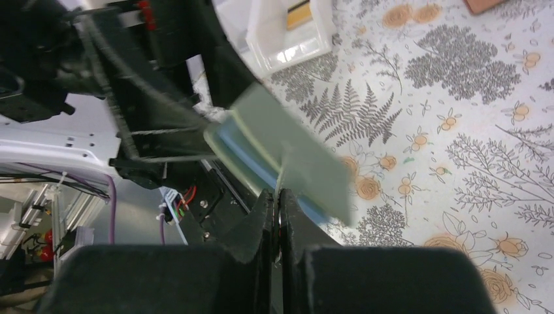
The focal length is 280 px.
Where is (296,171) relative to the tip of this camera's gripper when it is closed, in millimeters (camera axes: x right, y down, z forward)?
(11, -11, 27)

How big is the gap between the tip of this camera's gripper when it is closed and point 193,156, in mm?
83

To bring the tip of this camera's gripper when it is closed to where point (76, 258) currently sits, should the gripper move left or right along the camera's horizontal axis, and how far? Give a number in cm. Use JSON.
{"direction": "left", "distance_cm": 2.4}

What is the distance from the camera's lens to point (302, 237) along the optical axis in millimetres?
83

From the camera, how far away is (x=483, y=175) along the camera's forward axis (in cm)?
27.7

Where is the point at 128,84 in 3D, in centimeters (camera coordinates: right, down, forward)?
(-9.8, -4.9, 18.1)

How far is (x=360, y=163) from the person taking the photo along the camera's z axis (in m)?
0.359

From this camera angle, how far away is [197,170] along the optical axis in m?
0.536

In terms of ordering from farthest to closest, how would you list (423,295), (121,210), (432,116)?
(121,210) → (432,116) → (423,295)

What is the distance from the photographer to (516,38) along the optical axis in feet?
0.986

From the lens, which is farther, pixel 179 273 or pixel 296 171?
pixel 296 171

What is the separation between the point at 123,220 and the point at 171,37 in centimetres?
58.2

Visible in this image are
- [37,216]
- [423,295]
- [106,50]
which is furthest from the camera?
[37,216]

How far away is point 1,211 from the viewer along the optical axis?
3.546ft

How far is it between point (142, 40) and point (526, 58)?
0.366 m

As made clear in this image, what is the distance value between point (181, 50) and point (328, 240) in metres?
0.210

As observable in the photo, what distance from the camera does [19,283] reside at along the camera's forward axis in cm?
152.6

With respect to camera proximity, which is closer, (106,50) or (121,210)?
(106,50)

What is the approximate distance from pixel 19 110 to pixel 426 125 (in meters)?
0.415

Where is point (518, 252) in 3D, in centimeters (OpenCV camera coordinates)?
(20.8, 8.0, 24.3)

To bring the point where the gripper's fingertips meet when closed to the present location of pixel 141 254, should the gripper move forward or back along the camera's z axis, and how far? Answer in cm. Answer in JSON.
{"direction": "back", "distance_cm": 11.6}

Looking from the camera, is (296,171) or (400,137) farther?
(400,137)

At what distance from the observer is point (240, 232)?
0.292ft

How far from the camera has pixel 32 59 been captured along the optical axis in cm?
21.4

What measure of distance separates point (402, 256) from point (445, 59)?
0.381 m

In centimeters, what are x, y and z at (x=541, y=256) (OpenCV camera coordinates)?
(21.9, 8.1, 23.4)

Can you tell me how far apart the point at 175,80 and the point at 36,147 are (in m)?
0.310
